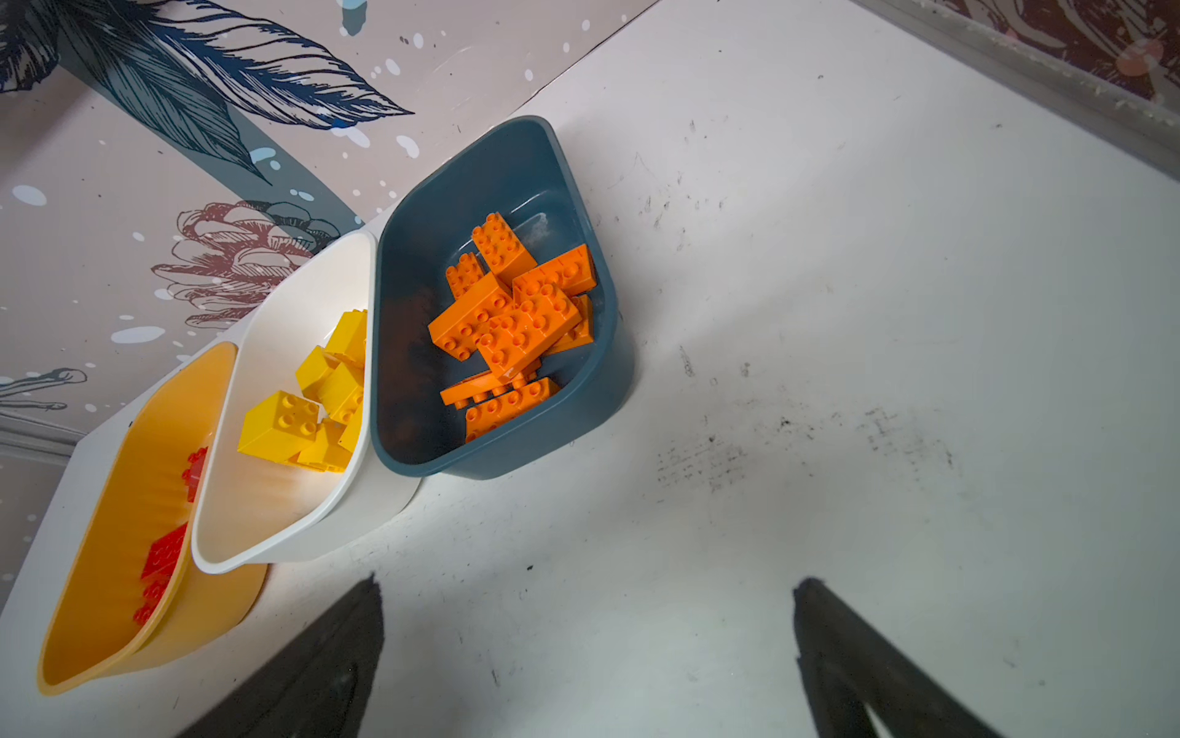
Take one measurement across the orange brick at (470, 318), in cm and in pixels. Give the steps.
Real span ≈ 6.4 cm
Edge pixels: (441, 348), (503, 286)
Span in the image = √((503 - 441)² + (348 - 286)²) = 88 px
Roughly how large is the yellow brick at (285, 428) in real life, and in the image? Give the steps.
Real span ≈ 5.1 cm
Edge pixels: (245, 417), (314, 437)
Span in the image = √((314 - 245)² + (437 - 417)²) = 72 px
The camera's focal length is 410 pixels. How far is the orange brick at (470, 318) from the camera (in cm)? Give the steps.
Depth = focal length × real span / span in the image = 410 × 6.4 / 88 = 29.8 cm
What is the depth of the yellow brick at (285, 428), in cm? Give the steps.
Depth = focal length × real span / span in the image = 410 × 5.1 / 72 = 29.0 cm
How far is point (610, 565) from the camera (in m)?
0.218
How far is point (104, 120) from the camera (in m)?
0.415
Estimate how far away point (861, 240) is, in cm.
23.0
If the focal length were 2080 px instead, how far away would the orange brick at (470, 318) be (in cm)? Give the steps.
Depth = focal length × real span / span in the image = 2080 × 6.4 / 88 = 151.3 cm
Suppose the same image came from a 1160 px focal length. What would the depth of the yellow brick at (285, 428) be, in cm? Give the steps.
Depth = focal length × real span / span in the image = 1160 × 5.1 / 72 = 82.2 cm
